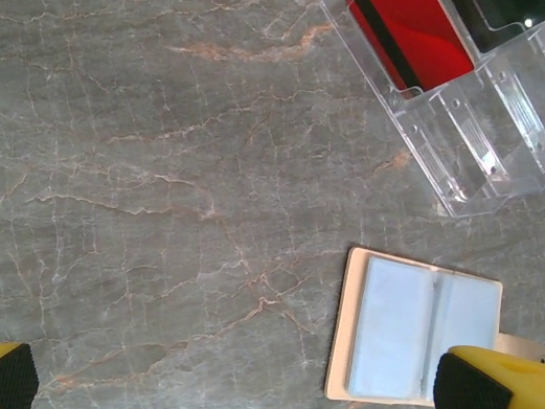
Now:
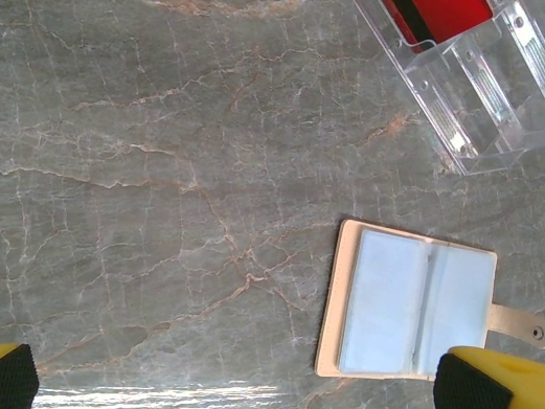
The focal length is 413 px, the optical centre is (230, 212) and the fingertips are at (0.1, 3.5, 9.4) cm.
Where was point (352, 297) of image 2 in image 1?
[360, 322]
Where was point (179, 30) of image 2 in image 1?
[201, 73]
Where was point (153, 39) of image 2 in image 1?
[177, 81]
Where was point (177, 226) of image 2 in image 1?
[196, 250]
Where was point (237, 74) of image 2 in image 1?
[253, 112]
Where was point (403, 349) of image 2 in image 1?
[411, 375]
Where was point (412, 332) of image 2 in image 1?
[420, 358]
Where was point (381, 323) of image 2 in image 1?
[389, 348]
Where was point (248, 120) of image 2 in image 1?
[262, 154]
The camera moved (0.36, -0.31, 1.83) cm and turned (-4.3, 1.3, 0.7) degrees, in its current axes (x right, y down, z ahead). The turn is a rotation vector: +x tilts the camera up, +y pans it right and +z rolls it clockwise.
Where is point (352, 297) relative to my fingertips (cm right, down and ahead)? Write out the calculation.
Same point in image 1: (360, 322)
Lens distortion: small
Corrected for the turn = (360, 322) rotated by (4.3, -1.3, -0.7) degrees = (349, 287)
Disparity in y = 287 - 297 = -10 px
Pixels from centre = 287 - 212 = 75 px
Depth = (focal length * move down - pixels from centre * move ahead) / disparity = (413 * (-0.31) - 75 * 1.83) / (-10) = (-128.03 - 137.25) / (-10) = -265.28 / (-10) = 26.5 cm
Right of the camera = (x - centre x) * depth / focal length = (352 - 230) * 26.5 / 413 = 7.8 cm
Down from the camera = (y - centre y) * depth / focal length = (297 - 212) * 26.5 / 413 = 5.5 cm
Offset = (right, down, depth) - fingertips = (7.8, 5.5, 26.5) - (0.1, 3.5, 9.4) = (7.7, 2.0, 17.1) cm
Would the fingertips close on that exact spot? no
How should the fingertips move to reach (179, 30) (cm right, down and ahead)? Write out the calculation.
Same point in image 1: (201, 73)
Lens distortion: small
Corrected for the turn = (201, 73) rotated by (4.3, -1.3, -0.7) degrees = (189, 38)
Disparity in x = 189 - 179 = 10 px
Pixels from centre = 189 - 230 = -41 px
Depth = (focal length * move right - pixels from centre * move ahead) / disparity = (413 * 0.36 - (-41) * 1.83) / 10 = (148.68 - (-75.03)) / 10 = 223.71 / 10 = 22.4 cm
Right of the camera = (x - centre x) * depth / focal length = (179 - 230) * 22.4 / 413 = -2.8 cm
Down from the camera = (y - centre y) * depth / focal length = (30 - 212) * 22.4 / 413 = -9.9 cm
Offset = (right, down, depth) - fingertips = (-2.8, -9.9, 22.4) - (0.1, 3.5, 9.4) = (-2.9, -13.4, 13.0) cm
Would the fingertips close on that exact spot? no
